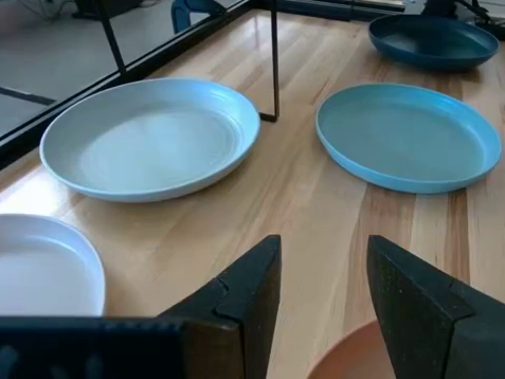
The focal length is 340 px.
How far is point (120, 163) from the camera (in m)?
0.321
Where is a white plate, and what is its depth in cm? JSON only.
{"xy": [158, 136], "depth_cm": 35.5}
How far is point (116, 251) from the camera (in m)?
0.249
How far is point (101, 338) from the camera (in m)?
0.034
